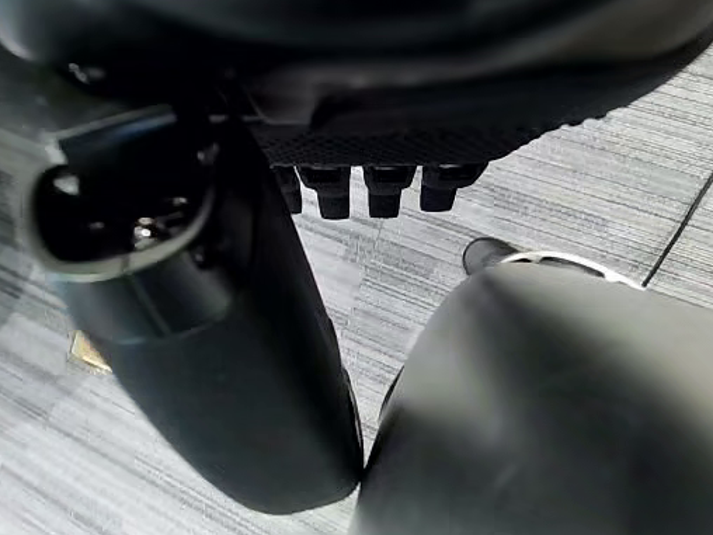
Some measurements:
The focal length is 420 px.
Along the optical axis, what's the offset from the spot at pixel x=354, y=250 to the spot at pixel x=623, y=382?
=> -560mm.
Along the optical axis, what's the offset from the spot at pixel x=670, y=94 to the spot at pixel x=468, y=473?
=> -480mm.
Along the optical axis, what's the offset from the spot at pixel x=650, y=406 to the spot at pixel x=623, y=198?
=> 480mm.
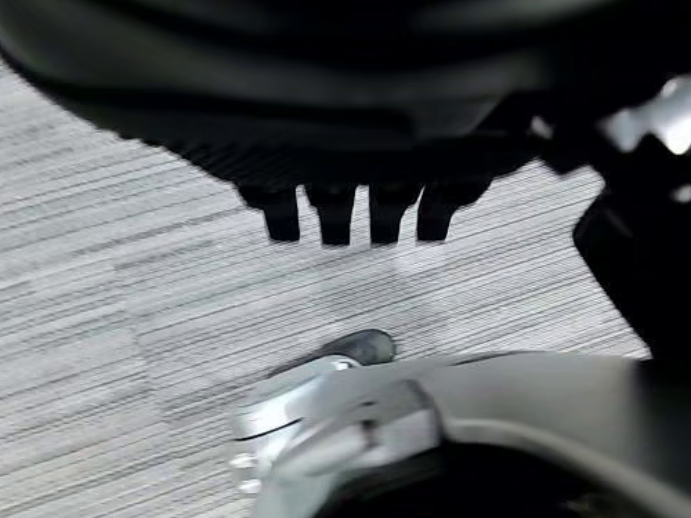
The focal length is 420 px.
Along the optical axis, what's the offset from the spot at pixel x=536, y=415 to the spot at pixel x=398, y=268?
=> 490mm.
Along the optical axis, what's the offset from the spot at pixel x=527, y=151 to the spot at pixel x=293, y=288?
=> 539mm.
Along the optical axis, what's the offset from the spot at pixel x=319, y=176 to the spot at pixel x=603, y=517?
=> 30mm.
